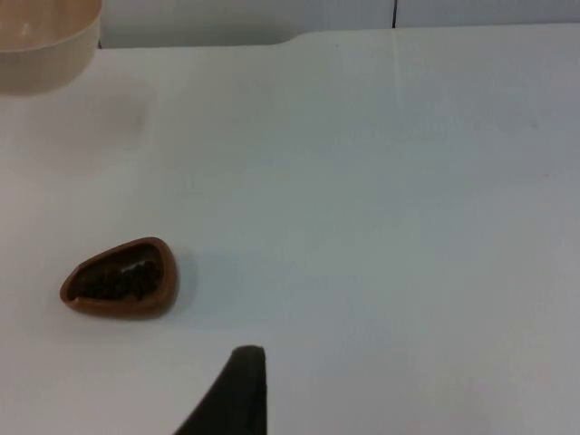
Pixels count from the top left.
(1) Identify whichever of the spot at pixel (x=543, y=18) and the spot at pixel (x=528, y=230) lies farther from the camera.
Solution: spot at pixel (x=543, y=18)
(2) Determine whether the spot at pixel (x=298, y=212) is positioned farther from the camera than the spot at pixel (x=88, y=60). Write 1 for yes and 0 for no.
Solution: 1
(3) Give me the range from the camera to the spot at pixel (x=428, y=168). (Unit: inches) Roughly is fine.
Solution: 22
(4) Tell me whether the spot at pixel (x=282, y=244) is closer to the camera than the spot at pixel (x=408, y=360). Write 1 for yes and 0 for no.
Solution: 0
